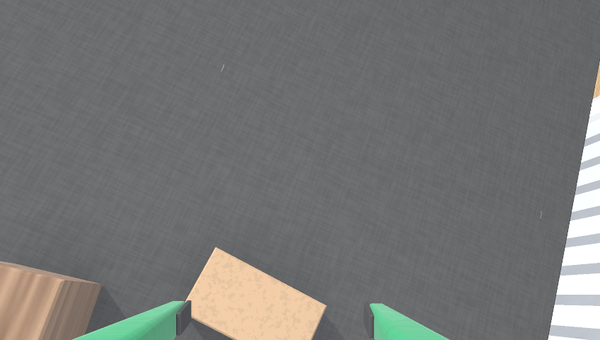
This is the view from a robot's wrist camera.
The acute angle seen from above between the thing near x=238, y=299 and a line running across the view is 26°.
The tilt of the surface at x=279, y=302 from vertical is 90°.
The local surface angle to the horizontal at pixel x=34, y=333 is 0°.
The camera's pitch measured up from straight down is 19°.
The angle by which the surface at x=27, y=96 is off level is 0°.
